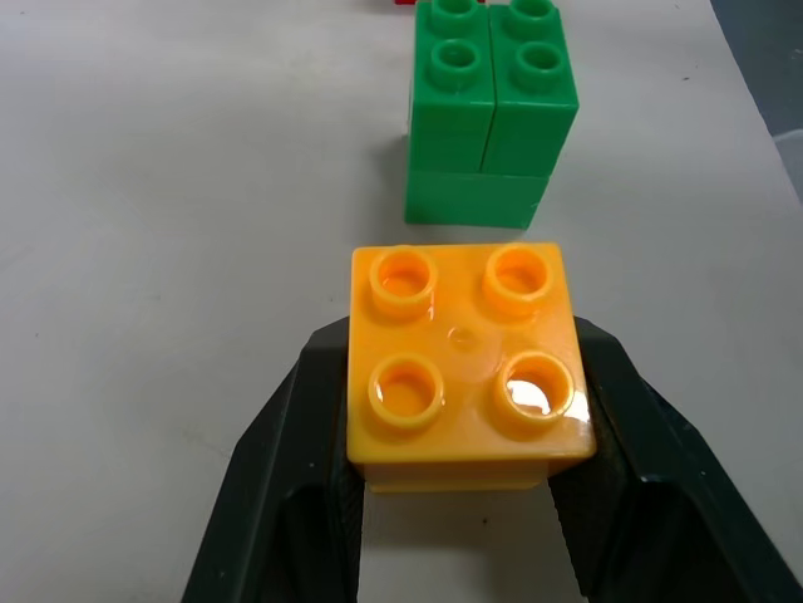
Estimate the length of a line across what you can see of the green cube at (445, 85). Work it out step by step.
True size ≈ 1.6 cm
Opposite edges: (412, 84), (493, 87)
Size in the image = sqrt((493 - 412)^2 + (87 - 84)^2) = 81 px
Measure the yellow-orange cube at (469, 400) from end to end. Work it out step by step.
True size ≈ 4.0 cm
Opposite edges: (464, 245), (472, 489)
Size in the image = sqrt((472 - 464)^2 + (489 - 245)^2) = 244 px
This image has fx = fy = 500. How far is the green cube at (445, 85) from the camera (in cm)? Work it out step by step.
Distance from the camera = focal length * true size / size in the image = 500 * 1.6 / 81 = 9.9 cm
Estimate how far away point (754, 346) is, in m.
0.113
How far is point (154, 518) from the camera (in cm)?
9.0
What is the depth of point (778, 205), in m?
0.136
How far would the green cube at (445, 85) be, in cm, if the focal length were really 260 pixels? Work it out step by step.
Distance from the camera = focal length * true size / size in the image = 260 * 1.6 / 81 = 5.1 cm
